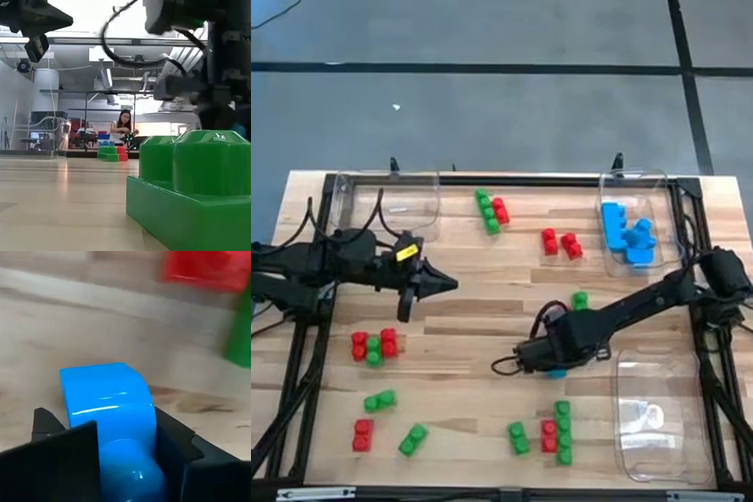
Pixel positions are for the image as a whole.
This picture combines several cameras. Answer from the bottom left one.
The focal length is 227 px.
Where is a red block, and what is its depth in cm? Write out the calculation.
Location: (214, 268)
Opposite edges: (162, 271), (249, 271)
Size in pixels = 249 - 162 = 87 px
True size ~ 3.2 cm
Depth = focal length * true size / size in pixels = 227 * 3.2 / 87 = 8.3 cm
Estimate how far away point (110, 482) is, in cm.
7.3
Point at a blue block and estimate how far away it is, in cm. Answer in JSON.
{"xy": [110, 415], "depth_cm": 7.9}
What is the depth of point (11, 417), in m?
0.129
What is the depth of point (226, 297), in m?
0.109
